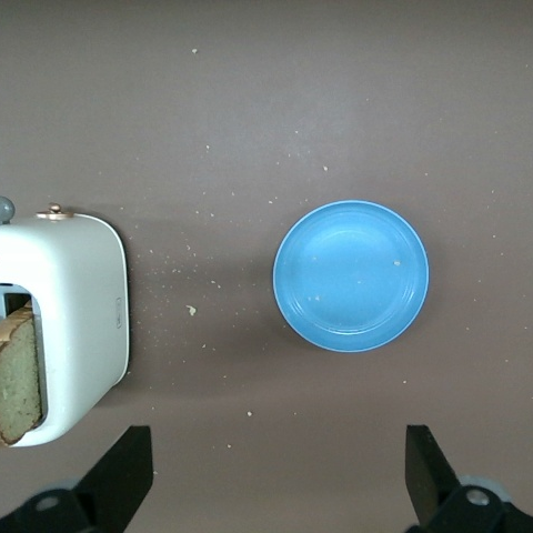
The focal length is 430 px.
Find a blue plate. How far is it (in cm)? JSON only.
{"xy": [350, 277], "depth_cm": 56.6}
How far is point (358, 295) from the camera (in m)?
0.571
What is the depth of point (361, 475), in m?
0.630
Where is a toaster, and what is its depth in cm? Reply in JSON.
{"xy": [56, 260], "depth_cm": 40.4}
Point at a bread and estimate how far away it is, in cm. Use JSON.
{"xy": [1, 369], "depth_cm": 35.9}
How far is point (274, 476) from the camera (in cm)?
62.5
